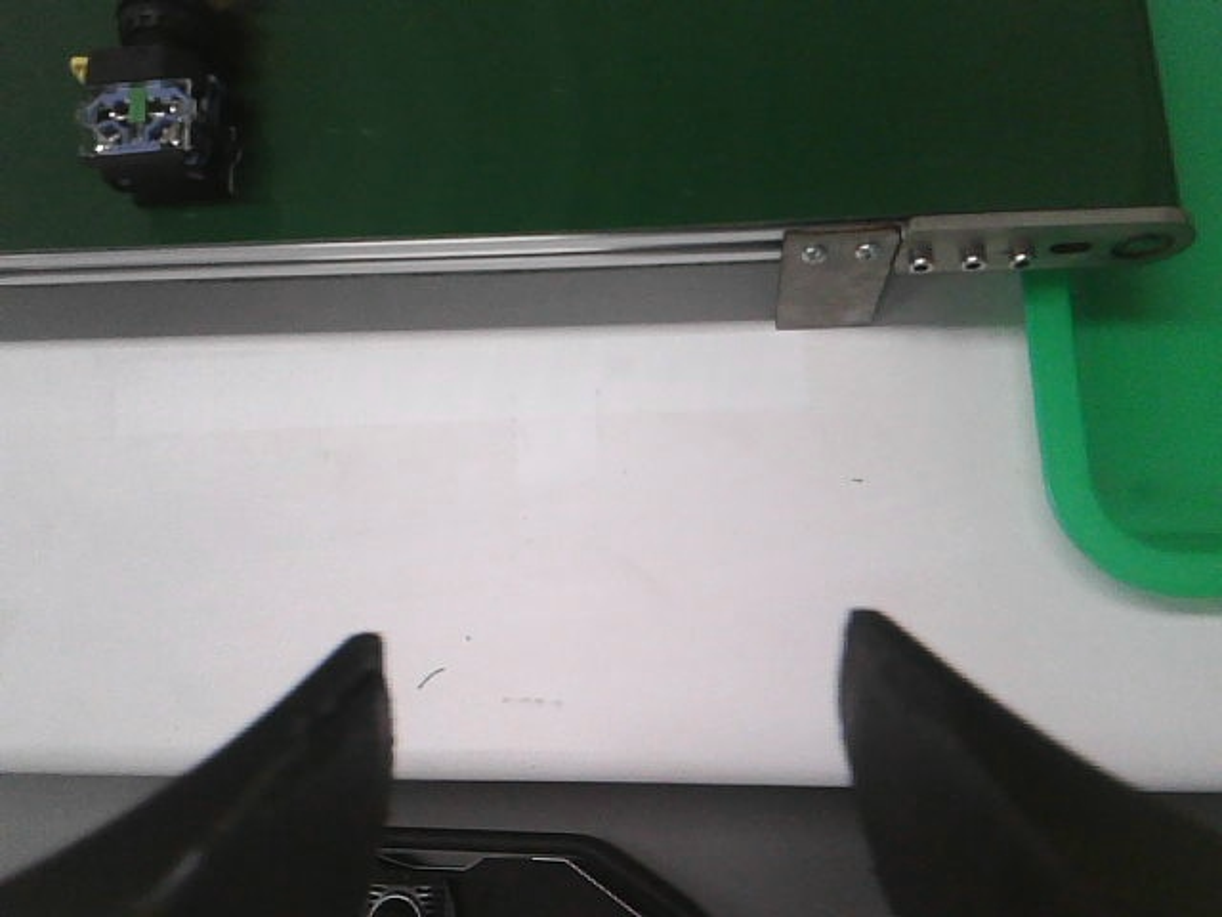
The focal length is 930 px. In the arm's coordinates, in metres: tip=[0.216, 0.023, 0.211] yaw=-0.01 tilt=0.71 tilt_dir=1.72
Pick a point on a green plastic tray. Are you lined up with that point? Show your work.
Green plastic tray: at (1127, 342)
Where the gripper would land if lowered straight down: (707, 740)
Offset right in the picture ≈ 0.147 m
Offset up in the picture ≈ 0.121 m
Picture right, in the arm's axes = (cos(yaw), sin(yaw)) = (cos(-0.01), sin(-0.01)) = (1.000, -0.010)
Picture up, in the arm's axes = (-sin(yaw), cos(yaw)) = (0.010, 1.000)
Move = offset right × picture right + offset up × picture up = 0.147 × (1.000, -0.010) + 0.121 × (0.010, 1.000) = (0.148, 0.120) m
Target = tip + move = (0.216, 0.023) + (0.148, 0.120) = (0.364, 0.143) m
Length of the move = √(0.148² + 0.120²) = 0.191 m
Lined up (within 0.02 m)? 0.191 ≥ 0.02, so no
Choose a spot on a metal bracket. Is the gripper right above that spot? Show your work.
Metal bracket: at (833, 268)
Where the gripper would land if lowered straight down: (707, 740)
Offset right in the picture ≈ 0.050 m
Offset up in the picture ≈ 0.135 m
Picture right, in the arm's axes = (cos(yaw), sin(yaw)) = (cos(-0.01), sin(-0.01)) = (1.000, -0.010)
Picture up, in the arm's axes = (-sin(yaw), cos(yaw)) = (0.010, 1.000)
Move = offset right × picture right + offset up × picture up = 0.050 × (1.000, -0.010) + 0.135 × (0.010, 1.000) = (0.051, 0.135) m
Target = tip + move = (0.216, 0.023) + (0.051, 0.135) = (0.267, 0.158) m
Length of the move = √(0.051² + 0.135²) = 0.144 m
Lined up (within 0.02 m)? 0.144 ≥ 0.02, so no
